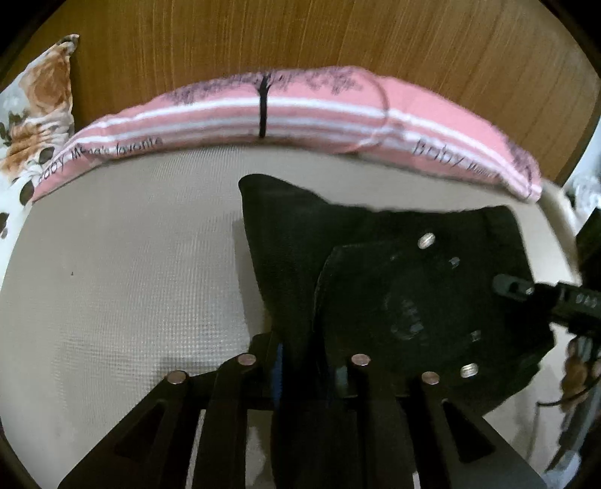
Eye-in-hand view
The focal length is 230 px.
The distance between the lens and the point at (268, 374) is 7.5 cm.
Measured from the camera, the point at (450, 274) is 15.2 cm away.
Looking through the camera, the point at (136, 104) is about 29.3 cm away.
A straight line from the point at (319, 111) to the point at (136, 104) would be 37.4 cm long.
The point at (268, 374) and the point at (450, 274) sit about 15.2 cm from each other.
Along the camera's viewing axis, the point at (388, 237) is 15.4 cm out.
